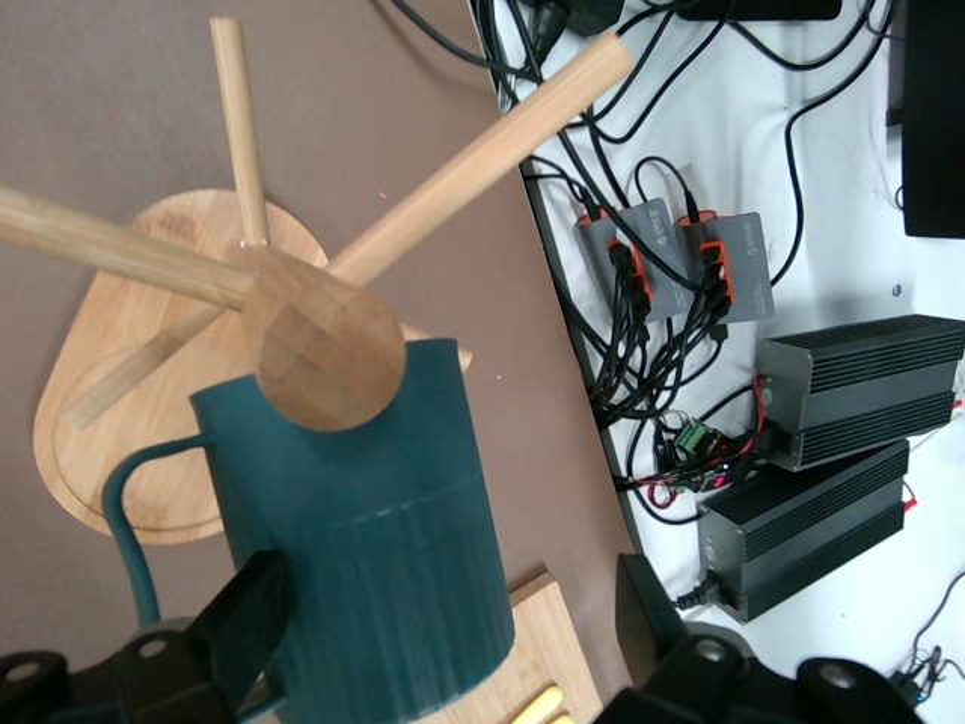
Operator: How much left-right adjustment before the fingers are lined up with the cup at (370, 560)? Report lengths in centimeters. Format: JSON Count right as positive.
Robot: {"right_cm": -1.8}
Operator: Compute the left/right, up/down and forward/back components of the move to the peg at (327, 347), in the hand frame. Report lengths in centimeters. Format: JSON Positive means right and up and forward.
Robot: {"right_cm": -1.5, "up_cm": 7.2, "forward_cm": -6.6}
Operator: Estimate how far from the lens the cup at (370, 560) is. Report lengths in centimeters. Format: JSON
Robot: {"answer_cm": 14.2}
